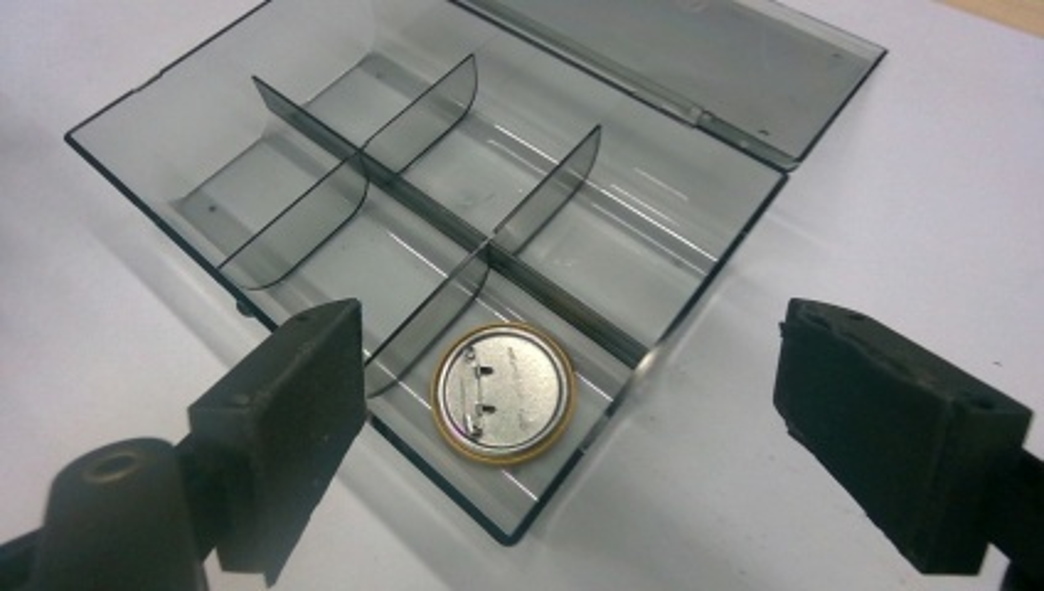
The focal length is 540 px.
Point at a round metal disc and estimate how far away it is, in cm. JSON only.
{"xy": [505, 382], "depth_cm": 16.3}
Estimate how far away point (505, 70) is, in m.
0.229
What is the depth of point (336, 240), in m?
0.193
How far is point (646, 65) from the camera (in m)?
0.226
